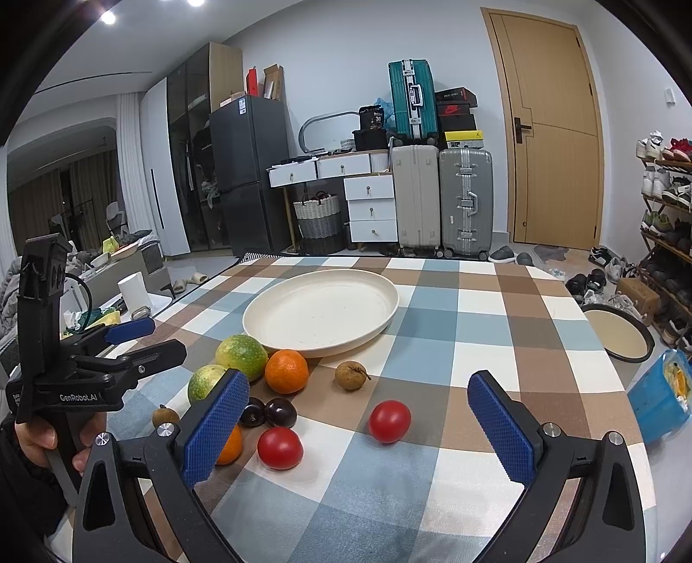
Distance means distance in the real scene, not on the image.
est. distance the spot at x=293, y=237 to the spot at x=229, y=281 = 205.3 cm
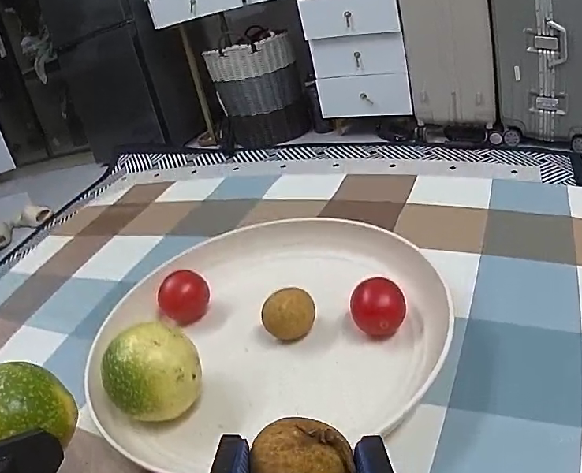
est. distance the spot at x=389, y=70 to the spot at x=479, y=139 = 42.8 cm
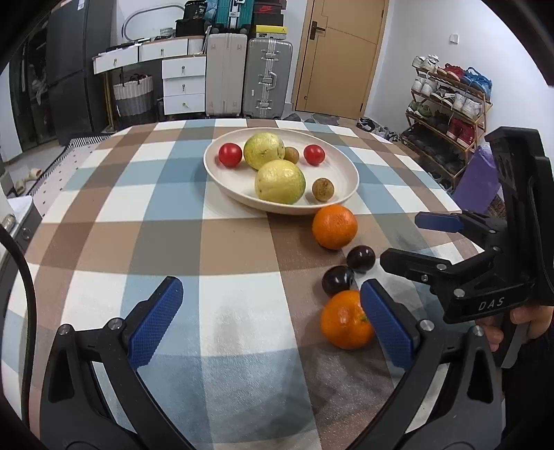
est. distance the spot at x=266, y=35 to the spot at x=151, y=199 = 193.9 cm
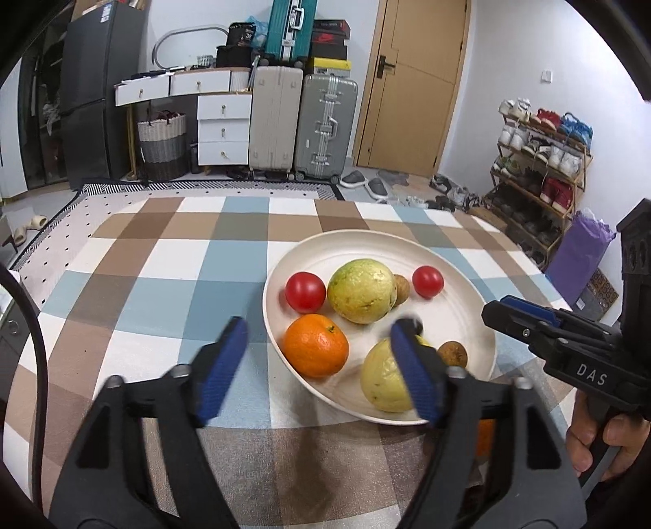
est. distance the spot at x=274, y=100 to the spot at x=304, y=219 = 156.0 cm
